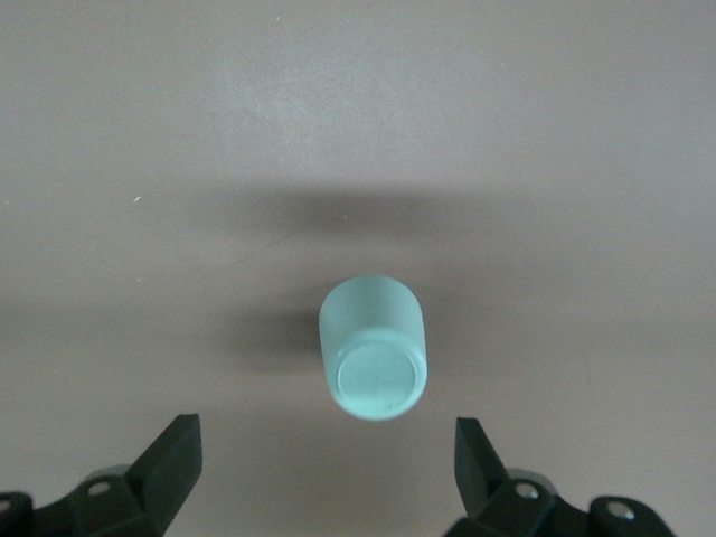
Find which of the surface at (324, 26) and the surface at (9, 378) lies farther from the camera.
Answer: The surface at (9, 378), by depth.
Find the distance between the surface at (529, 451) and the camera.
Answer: 0.35 metres, roughly.
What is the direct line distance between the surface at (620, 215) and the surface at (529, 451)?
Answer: Around 0.20 metres.
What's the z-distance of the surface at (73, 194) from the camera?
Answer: 0.29 metres or so.
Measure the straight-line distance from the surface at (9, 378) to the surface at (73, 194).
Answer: About 0.15 metres apart.
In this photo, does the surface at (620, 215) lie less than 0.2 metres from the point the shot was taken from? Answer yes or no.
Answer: no
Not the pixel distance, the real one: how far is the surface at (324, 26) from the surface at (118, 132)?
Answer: Roughly 0.15 metres in a straight line.
